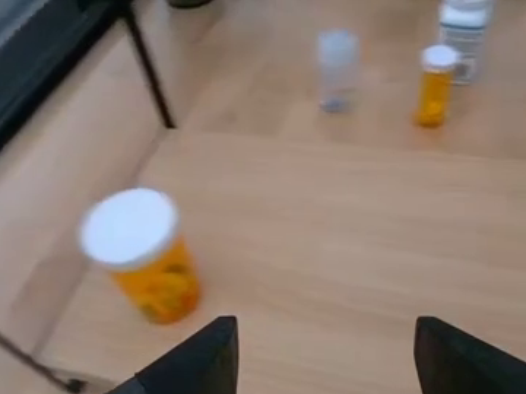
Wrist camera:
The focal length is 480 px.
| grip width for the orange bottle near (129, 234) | 1.6 in. |
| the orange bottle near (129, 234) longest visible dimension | 2.9 in. |
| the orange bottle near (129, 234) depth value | 8.6 in. |
